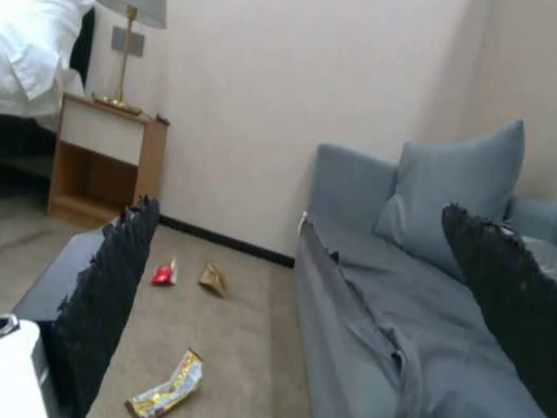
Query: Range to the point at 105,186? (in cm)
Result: Depth: 184.5 cm.
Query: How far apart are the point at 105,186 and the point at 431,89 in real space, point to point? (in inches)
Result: The distance is about 73.3 in.
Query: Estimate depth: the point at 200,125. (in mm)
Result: The point at 200,125 sits about 1935 mm away.
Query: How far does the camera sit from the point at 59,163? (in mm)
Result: It's roughly 1554 mm from the lens.
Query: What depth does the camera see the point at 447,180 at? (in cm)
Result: Approximately 143.3 cm.
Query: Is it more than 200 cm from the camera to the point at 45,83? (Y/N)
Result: N
